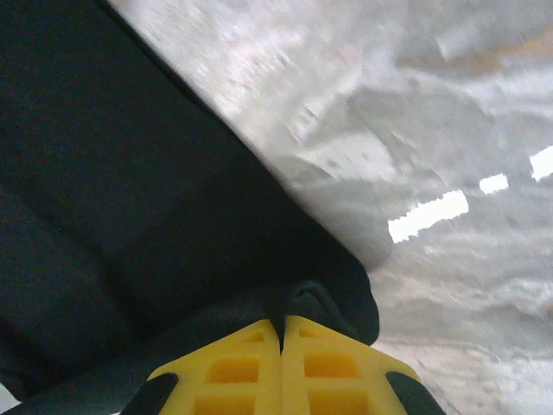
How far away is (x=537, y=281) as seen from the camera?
0.416 feet

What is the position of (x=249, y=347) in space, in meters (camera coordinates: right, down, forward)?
(-0.006, 0.031, 0.074)

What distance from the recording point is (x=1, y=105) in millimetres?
167

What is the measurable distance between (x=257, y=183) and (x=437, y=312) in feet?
0.328

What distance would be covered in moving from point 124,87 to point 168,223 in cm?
6.6

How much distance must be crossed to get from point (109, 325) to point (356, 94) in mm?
198

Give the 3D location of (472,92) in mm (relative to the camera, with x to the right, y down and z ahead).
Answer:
(60, -35, 103)

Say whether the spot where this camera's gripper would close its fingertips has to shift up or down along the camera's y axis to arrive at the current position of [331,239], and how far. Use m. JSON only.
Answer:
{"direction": "up", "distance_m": 0.021}

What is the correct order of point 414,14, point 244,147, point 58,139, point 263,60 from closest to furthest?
point 414,14 → point 263,60 → point 244,147 → point 58,139

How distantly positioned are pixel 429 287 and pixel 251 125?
10.3 cm

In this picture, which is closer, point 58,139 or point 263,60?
point 263,60

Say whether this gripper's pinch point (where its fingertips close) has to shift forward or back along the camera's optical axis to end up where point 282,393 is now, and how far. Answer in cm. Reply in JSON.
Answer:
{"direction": "back", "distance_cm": 3.6}

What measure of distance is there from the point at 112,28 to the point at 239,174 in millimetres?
78

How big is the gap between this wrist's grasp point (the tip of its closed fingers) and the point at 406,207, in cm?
7.1

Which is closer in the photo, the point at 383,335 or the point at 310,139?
the point at 310,139

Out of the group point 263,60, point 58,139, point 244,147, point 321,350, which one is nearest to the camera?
point 321,350

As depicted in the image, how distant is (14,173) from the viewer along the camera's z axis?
186 mm

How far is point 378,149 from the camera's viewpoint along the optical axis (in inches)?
4.81

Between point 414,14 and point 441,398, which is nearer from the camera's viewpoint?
point 414,14

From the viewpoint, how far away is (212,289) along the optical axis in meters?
0.177

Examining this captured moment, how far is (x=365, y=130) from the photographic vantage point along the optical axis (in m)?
0.121

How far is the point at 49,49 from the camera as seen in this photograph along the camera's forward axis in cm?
14.8

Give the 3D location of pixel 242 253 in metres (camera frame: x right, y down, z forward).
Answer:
(-0.017, 0.022, 0.164)

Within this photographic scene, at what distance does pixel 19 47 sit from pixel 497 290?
0.757ft

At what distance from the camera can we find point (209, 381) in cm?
6.6

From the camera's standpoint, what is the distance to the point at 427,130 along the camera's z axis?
113 millimetres

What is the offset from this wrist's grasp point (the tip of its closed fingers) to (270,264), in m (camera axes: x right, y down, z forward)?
(-0.005, -0.008, 0.067)
